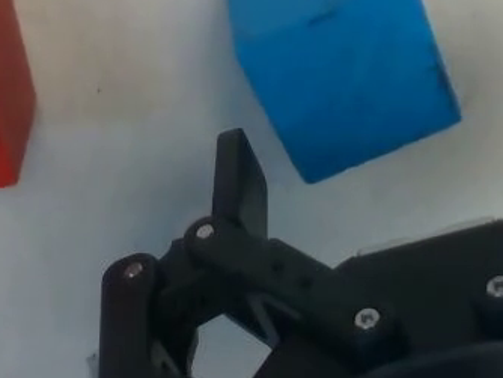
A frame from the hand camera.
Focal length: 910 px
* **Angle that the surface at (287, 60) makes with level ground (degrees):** 3
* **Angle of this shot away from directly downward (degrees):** 36
